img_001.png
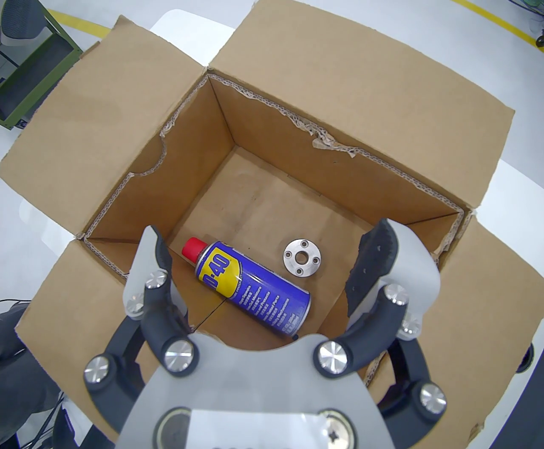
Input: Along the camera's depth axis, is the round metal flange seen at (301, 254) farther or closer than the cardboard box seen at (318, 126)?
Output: farther
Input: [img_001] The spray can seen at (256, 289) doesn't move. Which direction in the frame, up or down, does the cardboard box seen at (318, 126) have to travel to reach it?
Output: down
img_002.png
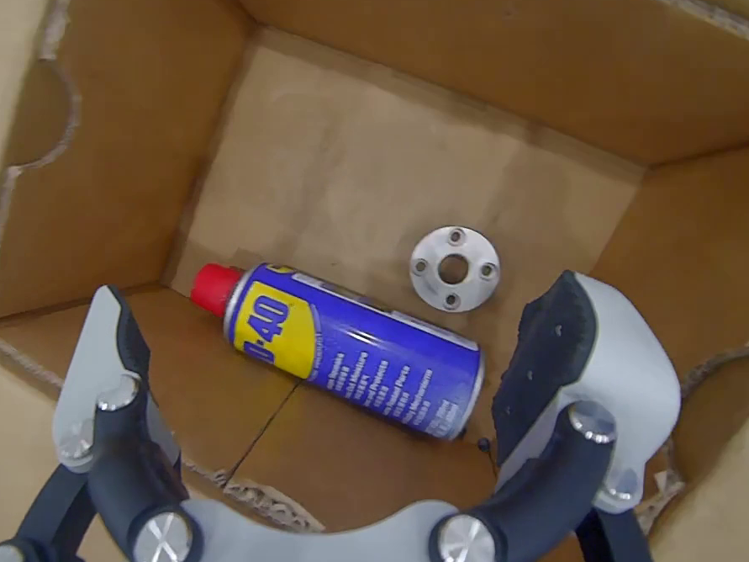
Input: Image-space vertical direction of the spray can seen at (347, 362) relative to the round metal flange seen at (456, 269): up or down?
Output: down
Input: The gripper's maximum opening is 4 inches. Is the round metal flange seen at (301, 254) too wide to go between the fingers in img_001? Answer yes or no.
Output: No.
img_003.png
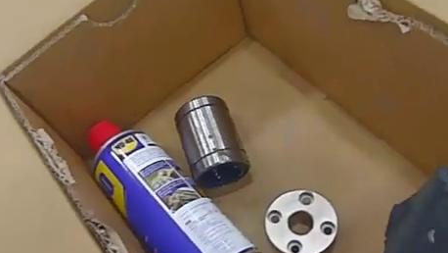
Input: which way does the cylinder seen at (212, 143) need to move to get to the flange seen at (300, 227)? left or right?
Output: right
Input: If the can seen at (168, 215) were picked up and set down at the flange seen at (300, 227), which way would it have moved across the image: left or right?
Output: right
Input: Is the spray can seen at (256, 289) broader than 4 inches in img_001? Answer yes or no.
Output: No.
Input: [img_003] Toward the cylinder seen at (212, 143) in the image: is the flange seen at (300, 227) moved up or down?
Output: up
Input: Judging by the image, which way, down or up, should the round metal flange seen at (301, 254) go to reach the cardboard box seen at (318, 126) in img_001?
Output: up
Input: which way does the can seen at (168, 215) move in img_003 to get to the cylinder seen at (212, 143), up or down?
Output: up
